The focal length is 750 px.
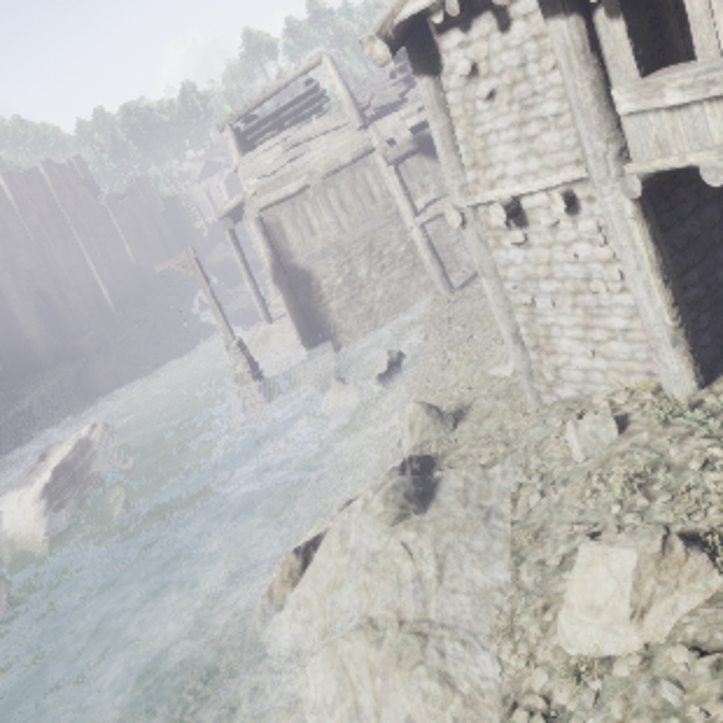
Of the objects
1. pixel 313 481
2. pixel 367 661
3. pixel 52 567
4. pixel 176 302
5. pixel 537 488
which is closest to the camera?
pixel 367 661

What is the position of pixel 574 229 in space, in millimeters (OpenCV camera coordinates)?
(2756, -1809, 10373)

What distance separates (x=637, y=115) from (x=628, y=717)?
626 cm

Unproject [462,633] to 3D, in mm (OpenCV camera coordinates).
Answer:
(1031, 2952, 8799)

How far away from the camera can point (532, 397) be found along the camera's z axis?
12672mm

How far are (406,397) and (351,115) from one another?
12.1 m

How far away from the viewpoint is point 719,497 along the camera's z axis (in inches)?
315

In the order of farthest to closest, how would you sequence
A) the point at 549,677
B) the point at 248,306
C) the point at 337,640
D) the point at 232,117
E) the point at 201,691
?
the point at 248,306 → the point at 232,117 → the point at 201,691 → the point at 337,640 → the point at 549,677

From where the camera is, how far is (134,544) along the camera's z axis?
62.0 feet

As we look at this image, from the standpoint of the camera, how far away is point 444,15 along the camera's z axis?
979 cm

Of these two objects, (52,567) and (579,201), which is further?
(52,567)

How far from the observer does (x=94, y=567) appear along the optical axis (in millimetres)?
18682

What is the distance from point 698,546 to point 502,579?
2.64 m

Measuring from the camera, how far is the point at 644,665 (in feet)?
22.6

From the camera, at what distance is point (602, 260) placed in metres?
10.2

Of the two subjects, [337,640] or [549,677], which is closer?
[549,677]

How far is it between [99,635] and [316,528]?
18.6ft

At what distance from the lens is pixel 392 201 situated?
25.8 m

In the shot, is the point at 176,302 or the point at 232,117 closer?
the point at 232,117

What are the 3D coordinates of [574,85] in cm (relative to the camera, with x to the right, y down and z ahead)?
(247, -332, 909)

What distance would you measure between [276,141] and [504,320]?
17334 mm

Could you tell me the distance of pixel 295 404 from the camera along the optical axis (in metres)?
23.0

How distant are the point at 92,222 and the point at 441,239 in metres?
36.9
